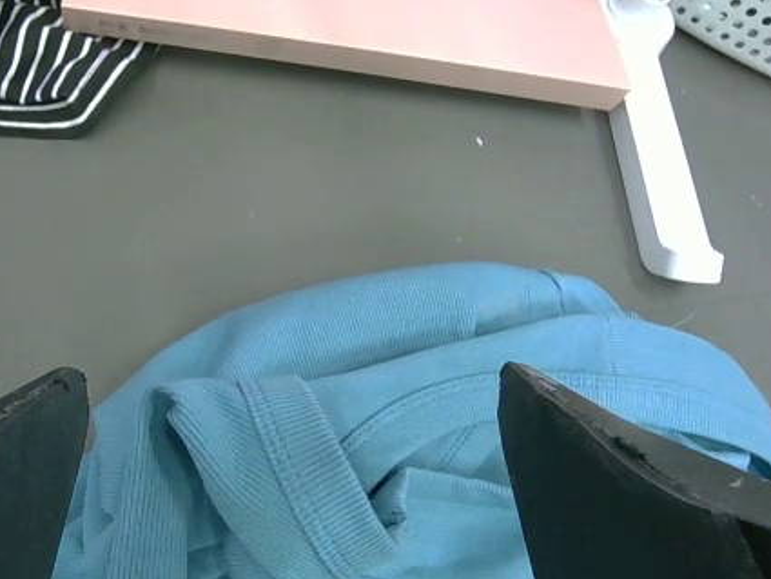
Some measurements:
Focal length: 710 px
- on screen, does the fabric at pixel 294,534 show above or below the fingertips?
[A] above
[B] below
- B
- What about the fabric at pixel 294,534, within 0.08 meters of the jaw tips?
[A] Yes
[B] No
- A
